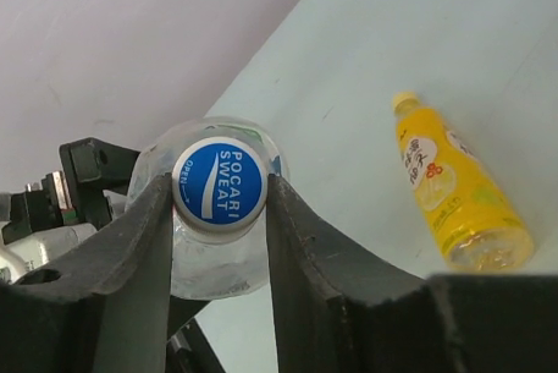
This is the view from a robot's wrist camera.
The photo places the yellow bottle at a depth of 36.9 centimetres.
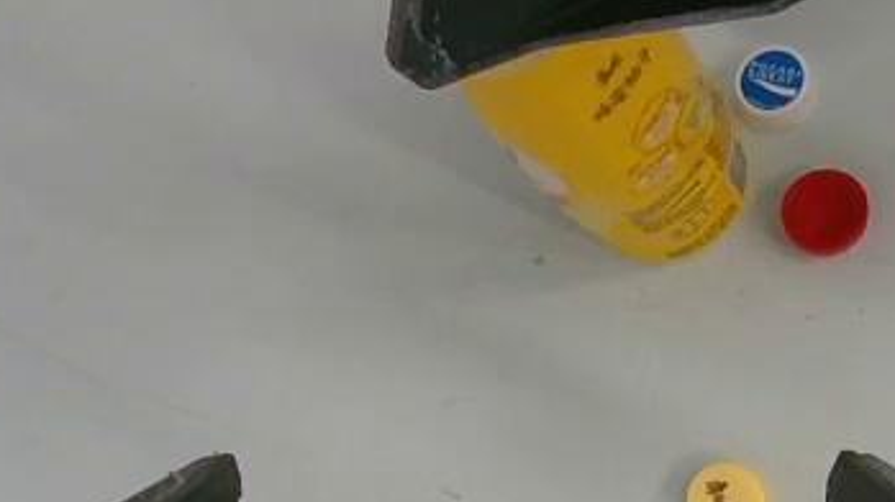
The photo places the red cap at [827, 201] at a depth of 38.2 centimetres.
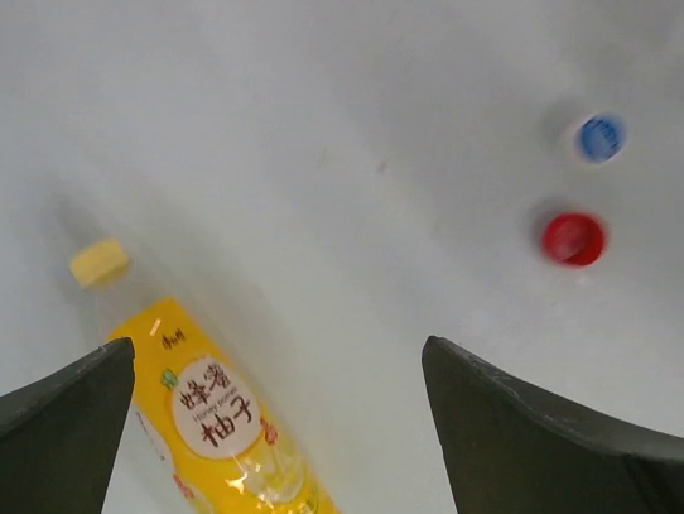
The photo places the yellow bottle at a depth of 25.4 centimetres.
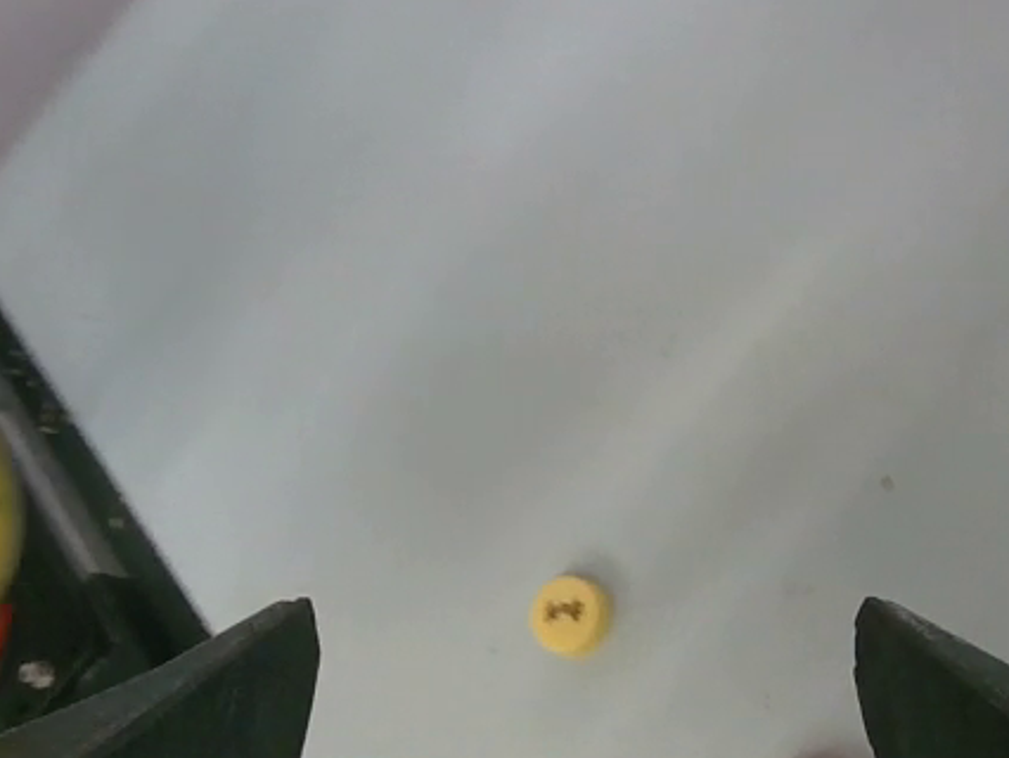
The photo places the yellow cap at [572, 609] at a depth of 35.7 centimetres.
